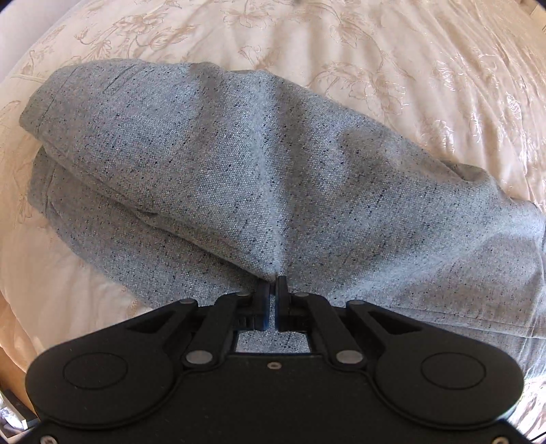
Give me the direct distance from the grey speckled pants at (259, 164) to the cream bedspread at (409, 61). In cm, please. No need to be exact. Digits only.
29

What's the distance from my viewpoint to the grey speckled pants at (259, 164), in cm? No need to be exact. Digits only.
15

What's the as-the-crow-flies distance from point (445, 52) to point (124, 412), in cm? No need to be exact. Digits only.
53

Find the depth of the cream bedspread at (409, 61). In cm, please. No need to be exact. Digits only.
26

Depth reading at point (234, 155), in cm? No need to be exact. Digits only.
15

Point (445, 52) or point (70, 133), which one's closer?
point (70, 133)

